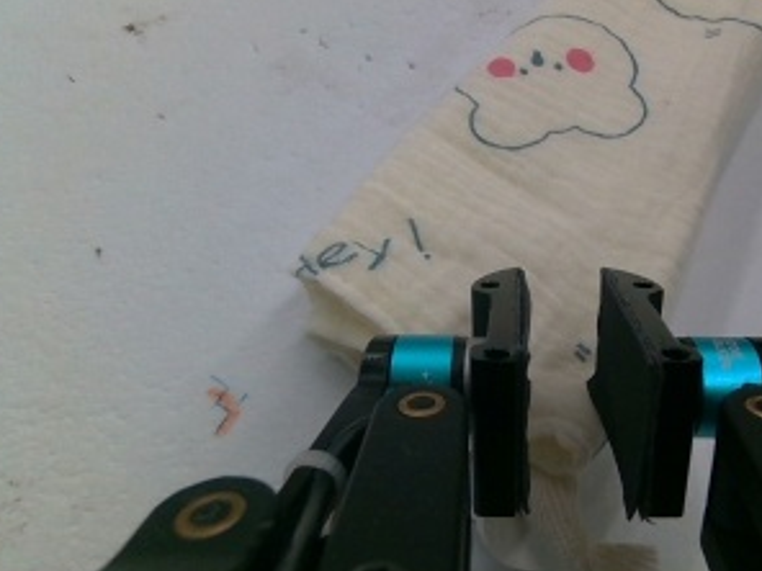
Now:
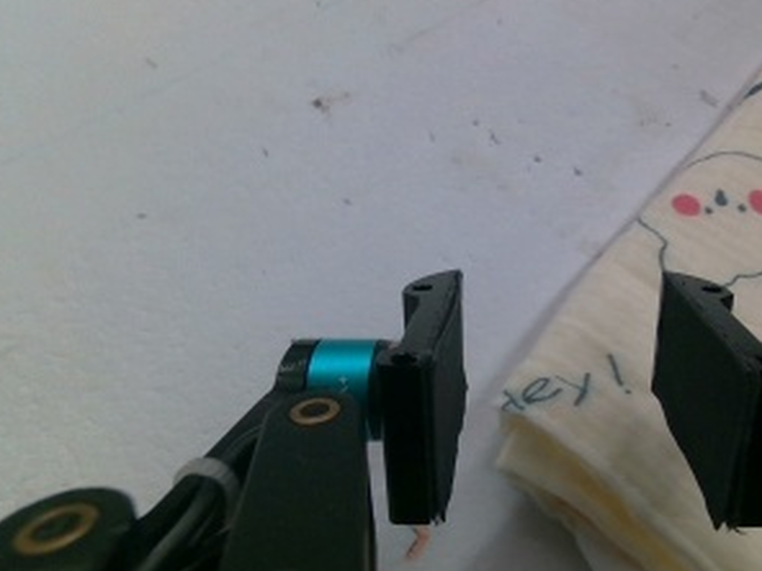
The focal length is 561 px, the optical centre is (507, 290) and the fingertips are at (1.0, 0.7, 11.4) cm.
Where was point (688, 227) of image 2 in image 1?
[502, 89]
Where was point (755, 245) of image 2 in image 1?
[569, 101]
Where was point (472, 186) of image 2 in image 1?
[298, 89]
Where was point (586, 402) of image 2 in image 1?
[381, 266]
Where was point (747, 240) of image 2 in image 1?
[561, 97]
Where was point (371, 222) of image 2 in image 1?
[188, 133]
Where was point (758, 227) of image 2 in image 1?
[573, 84]
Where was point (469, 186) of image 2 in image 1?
[295, 89]
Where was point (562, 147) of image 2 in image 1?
[396, 45]
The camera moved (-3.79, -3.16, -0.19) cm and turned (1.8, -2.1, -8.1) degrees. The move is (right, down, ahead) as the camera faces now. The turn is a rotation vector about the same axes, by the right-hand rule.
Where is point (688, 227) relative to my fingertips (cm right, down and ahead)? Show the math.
Match in image 1: (502, 89)
Lens distortion: small
Without the rotation = (502, 89) rotated by (-1.8, 2.1, 8.1) degrees = (549, 111)
Disparity in x = 549 − 688 = -139 px
Pixels from centre = 549 − 507 = 42 px
Depth = (focal length × move right − pixels from centre × move ahead) / disparity = (561 × (-3.79) − 42 × (-0.19)) / (-139) = (-2126.19 − (-7.98)) / (-139) = -2118.21 / (-139) = 15.2 cm
Right of the camera = (x − centre x) × depth / focal length = (688 − 507) × 15.2 / 561 = 4.9 cm
Down from the camera = (y − centre y) × depth / focal length = (227 − 290) × 15.2 / 561 = -1.7 cm
Offset = (right, down, depth) − fingertips = (4.9, -1.7, 15.2) − (1.0, 0.7, 11.4) = (3.9, -2.4, 3.8) cm
Between the fingers? no
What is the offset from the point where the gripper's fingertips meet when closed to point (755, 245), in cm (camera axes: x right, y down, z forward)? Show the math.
Match in image 1: (569, 101)
Lens distortion: small
Without the rotation = (569, 101) rotated by (-1.8, 2.1, 8.1) degrees = (614, 131)
Disparity in x = 614 − 755 = -141 px
Pixels from centre = 614 − 507 = 107 px
Depth = (focal length × move right − pixels from centre × move ahead) / disparity = (561 × (-3.79) − 107 × (-0.19)) / (-141) = (-2126.19 − (-20.33)) / (-141) = -2105.86 / (-141) = 14.9 cm
Right of the camera = (x − centre x) × depth / focal length = (755 − 507) × 14.9 / 561 = 6.6 cm
Down from the camera = (y − centre y) × depth / focal length = (245 − 290) × 14.9 / 561 = -1.2 cm
Offset = (right, down, depth) − fingertips = (6.6, -1.2, 14.9) − (1.0, 0.7, 11.4) = (5.6, -1.9, 3.5) cm
Between the fingers? no
